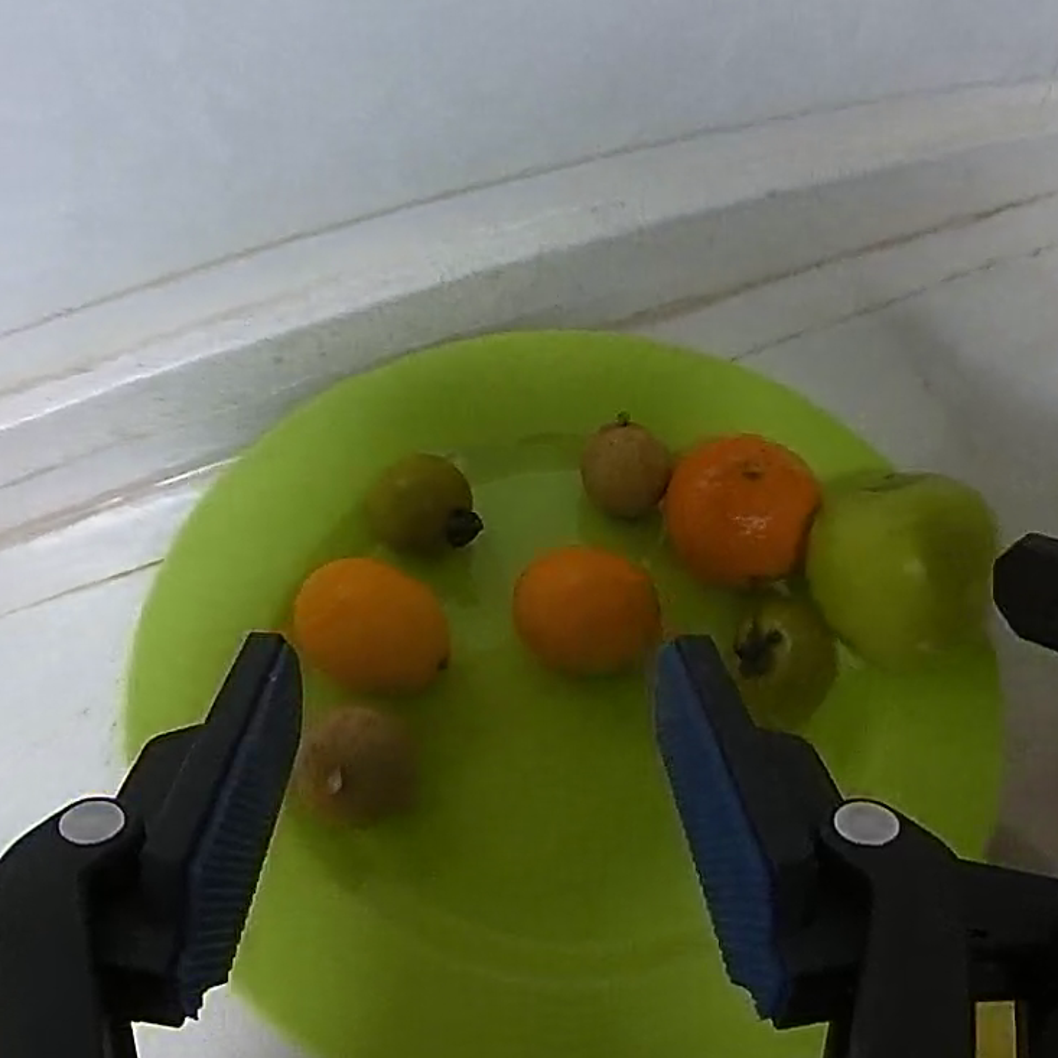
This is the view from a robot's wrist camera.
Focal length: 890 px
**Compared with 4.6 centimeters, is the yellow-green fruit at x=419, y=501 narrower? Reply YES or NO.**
YES.

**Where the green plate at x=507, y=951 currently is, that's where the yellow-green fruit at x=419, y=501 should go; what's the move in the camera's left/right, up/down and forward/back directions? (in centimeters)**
2.1 centimeters right; 9.6 centimeters down; 5.8 centimeters back.

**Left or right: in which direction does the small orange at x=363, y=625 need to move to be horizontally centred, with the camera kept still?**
Right.

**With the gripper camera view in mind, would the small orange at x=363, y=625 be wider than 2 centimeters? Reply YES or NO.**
YES.

